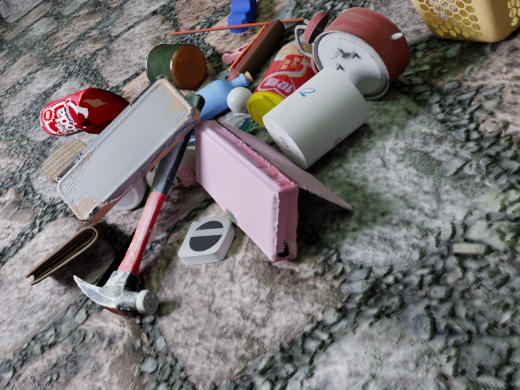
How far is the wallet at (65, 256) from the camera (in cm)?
84.6
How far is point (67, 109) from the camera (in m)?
1.180
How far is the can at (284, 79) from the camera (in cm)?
84.3
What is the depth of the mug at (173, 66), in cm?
109.4
